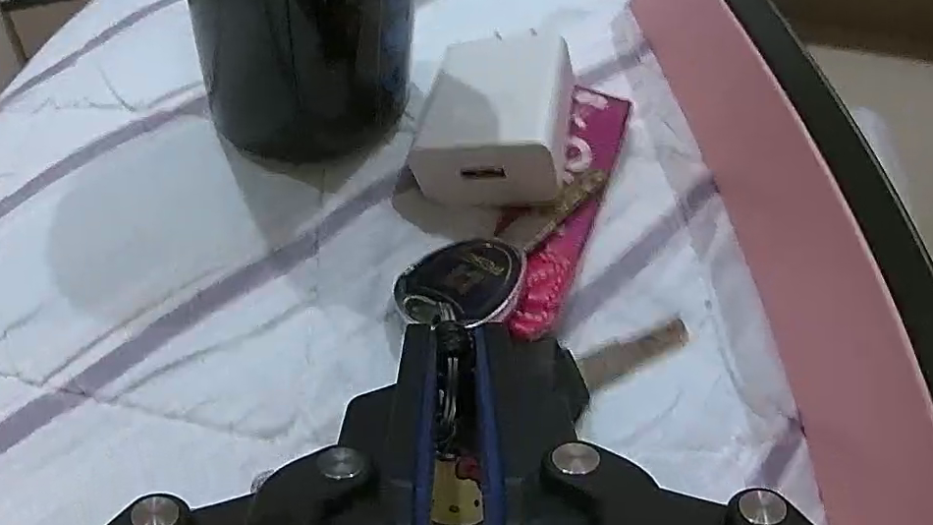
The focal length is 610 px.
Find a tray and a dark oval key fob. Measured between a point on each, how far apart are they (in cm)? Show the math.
Tray: at (836, 229), depth: about 13.0 cm
Dark oval key fob: at (463, 280), depth: about 14.3 cm
Gap across the image: about 9.5 cm
Depth gap = 14.3 - 13.0 = 1.3 cm
Total distance = sqrt(gap across the image^2 + depth gap^2) = sqrt(9.5^2 + 1.3^2) = 9.6 cm
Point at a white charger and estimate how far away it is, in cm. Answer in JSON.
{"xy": [497, 126], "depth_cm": 16.0}
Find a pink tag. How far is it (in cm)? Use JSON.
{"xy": [561, 249], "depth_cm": 15.8}
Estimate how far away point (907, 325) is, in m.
0.104
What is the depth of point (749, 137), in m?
0.170
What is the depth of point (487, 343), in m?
0.105
